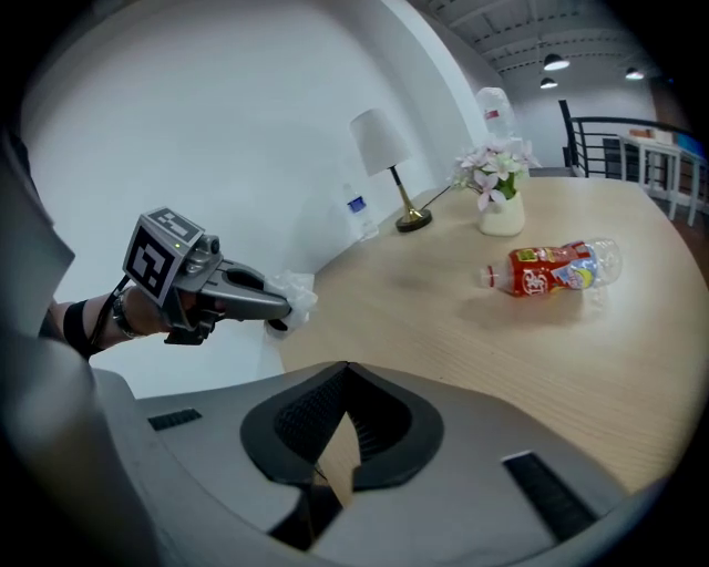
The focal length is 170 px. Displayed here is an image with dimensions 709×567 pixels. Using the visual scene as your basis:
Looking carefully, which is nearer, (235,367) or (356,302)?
(356,302)

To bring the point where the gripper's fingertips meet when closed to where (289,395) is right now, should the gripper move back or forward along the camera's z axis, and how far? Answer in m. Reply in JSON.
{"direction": "back", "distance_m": 0.044}

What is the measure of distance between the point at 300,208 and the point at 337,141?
1.118 feet

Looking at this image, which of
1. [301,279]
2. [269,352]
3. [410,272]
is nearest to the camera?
[301,279]

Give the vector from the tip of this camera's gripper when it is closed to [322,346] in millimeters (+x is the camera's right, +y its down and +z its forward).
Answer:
(-52, 74, 209)

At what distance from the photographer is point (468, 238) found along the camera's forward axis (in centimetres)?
34.3

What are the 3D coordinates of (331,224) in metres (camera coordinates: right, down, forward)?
(-0.084, -0.229, 0.639)

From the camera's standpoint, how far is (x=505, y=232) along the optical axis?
276mm

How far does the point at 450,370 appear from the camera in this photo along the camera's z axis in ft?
0.564

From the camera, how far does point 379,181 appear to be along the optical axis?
2.321 feet

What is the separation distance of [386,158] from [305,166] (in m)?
0.315

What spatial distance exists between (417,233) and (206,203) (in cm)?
69.0

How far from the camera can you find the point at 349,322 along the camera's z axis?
0.331 m

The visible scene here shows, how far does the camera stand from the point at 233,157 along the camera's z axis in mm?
416

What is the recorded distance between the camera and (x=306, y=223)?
59.1 centimetres

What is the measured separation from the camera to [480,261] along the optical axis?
0.899 feet

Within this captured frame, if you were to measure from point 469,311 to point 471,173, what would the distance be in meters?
0.259

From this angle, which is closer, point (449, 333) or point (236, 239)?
point (449, 333)

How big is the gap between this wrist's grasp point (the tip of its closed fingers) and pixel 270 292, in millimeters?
128

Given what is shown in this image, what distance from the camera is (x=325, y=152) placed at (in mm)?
563

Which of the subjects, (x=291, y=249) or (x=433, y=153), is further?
(x=433, y=153)

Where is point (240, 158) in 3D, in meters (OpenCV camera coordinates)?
(-0.381, -0.419, 0.429)

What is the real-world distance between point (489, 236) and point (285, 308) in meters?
0.427

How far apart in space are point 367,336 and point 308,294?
0.143 meters

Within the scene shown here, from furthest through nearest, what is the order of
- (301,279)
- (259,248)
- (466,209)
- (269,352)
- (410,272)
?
(269,352), (259,248), (466,209), (410,272), (301,279)

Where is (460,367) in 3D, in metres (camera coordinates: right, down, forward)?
(0.129, 0.103, 0.168)

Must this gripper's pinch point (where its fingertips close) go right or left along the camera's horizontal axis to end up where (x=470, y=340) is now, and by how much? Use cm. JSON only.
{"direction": "right", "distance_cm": 16.0}
